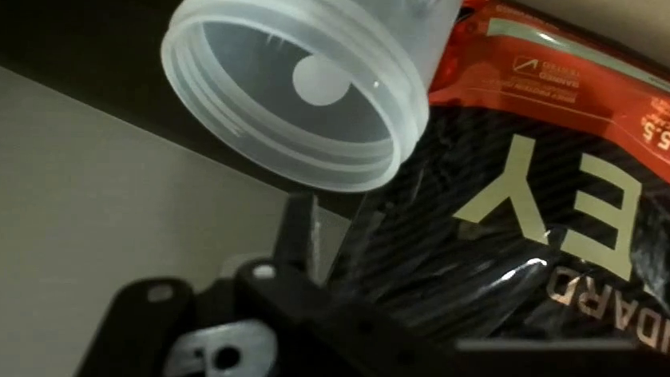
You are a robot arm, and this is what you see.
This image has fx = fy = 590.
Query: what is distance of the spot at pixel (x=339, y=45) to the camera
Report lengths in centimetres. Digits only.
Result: 16.4
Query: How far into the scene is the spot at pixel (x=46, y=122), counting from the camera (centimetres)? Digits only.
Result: 48.0
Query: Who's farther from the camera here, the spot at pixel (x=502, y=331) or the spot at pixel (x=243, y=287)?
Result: spot at pixel (x=502, y=331)
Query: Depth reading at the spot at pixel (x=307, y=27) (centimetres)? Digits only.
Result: 16.3
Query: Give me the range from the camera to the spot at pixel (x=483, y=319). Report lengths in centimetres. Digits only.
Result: 24.6
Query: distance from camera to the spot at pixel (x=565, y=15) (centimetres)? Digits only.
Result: 34.5
